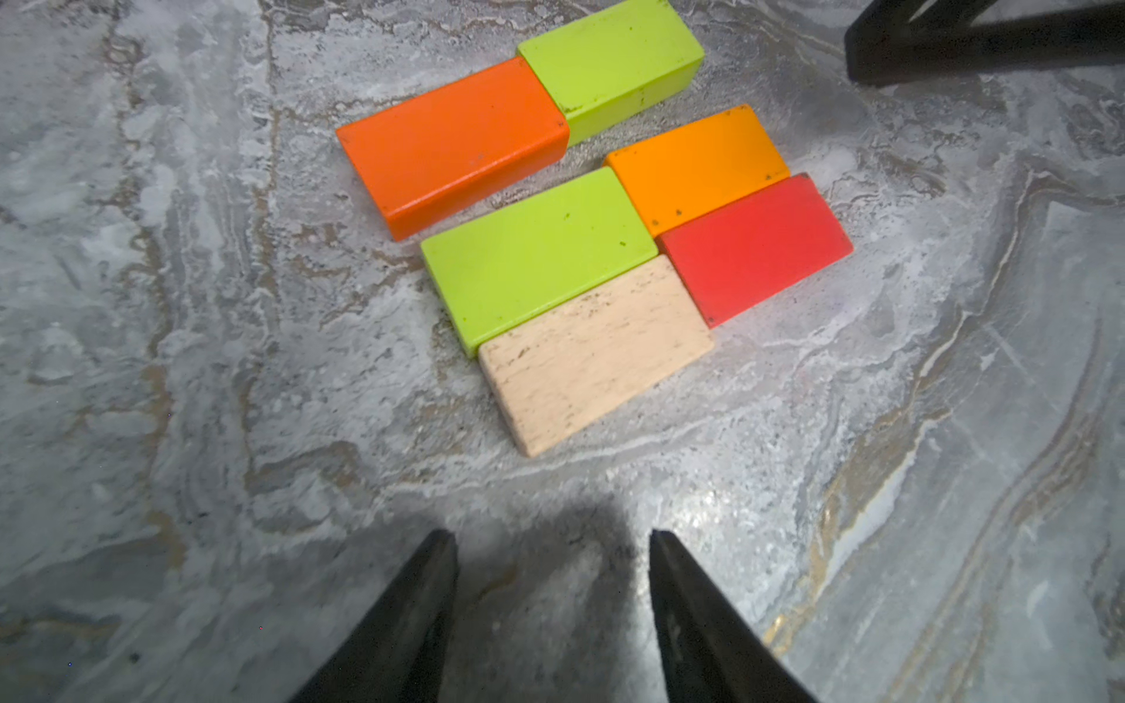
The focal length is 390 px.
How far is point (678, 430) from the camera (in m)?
0.110
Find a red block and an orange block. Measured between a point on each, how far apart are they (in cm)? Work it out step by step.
Red block: pixel (767, 240), depth ≈ 11.4 cm
Orange block: pixel (447, 147), depth ≈ 10.5 cm
Difference in the image plane ≈ 9.3 cm
Depth difference = 11.4 - 10.5 = 0.9 cm
Distance = √(difference in the image plane² + depth difference²) = √(9.3² + 0.9²) = 9.3 cm
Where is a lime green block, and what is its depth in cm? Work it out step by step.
Location: (510, 265)
Opposite edges: (444, 301), (632, 207)
Apparent size = √((632 - 444)² + (301 - 207)²) = 210 px
Actual size ≈ 5.6 cm
Depth = focal length × actual size / apparent size = 390 × 5.6 / 210 = 10.4 cm
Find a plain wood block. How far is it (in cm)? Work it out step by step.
Location: (583, 357)
Opposite edges: (499, 404), (692, 303)
Apparent size = √((692 - 499)² + (404 - 303)²) = 218 px
Actual size ≈ 5.6 cm
Depth = focal length × actual size / apparent size = 390 × 5.6 / 218 = 10.0 cm
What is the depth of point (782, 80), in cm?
14.7
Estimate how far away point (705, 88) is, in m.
0.141
